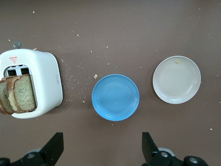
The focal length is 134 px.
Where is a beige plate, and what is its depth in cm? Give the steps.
Position in the image: (176, 79)
Edge pixels: (156, 93), (197, 65)
Apparent size = √((197 − 156)² + (93 − 65)²) = 50 px
True size ≈ 20.0 cm
Distance = focal length × true size ÷ apparent size = 134 × 20.0 ÷ 50 = 53.6 cm
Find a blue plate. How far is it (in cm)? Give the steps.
Position in the image: (116, 97)
Edge pixels: (91, 97), (139, 97)
Apparent size = 139 − 91 = 48 px
True size ≈ 19.9 cm
Distance = focal length × true size ÷ apparent size = 134 × 19.9 ÷ 48 = 55.6 cm
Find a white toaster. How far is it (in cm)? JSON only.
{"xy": [44, 79], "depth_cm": 43.5}
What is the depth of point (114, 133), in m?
0.595
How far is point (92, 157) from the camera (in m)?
0.611
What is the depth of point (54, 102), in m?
0.492
